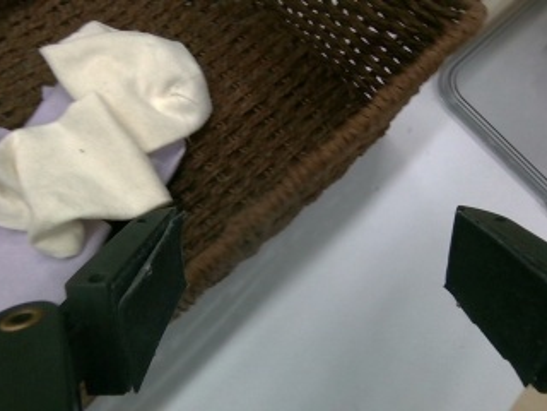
- What's the depth to the white table at pixel (329, 343)? Roughly is fine.
- 23 cm
- For the log: distance between the brown wicker basket at pixel (294, 112) and the white table at pixel (329, 343)? Roughly is fine.
- 16 cm
- Find the distance between the brown wicker basket at pixel (294, 112) and the camera. Roughly is fine.
- 27 cm
- The spot at (142, 249) — depth? Roughly is fine.
- 7 cm
- How much distance separates the camera from the spot at (441, 161)? Roughly is fine.
- 27 cm
- depth of the spot at (412, 266)
Roughly is fine.
- 25 cm
- Which one's nearer, the spot at (349, 139) or the spot at (216, 192)?
- the spot at (349, 139)
- Does the spot at (229, 209) lie farther from the camera than the spot at (412, 76)?
- yes
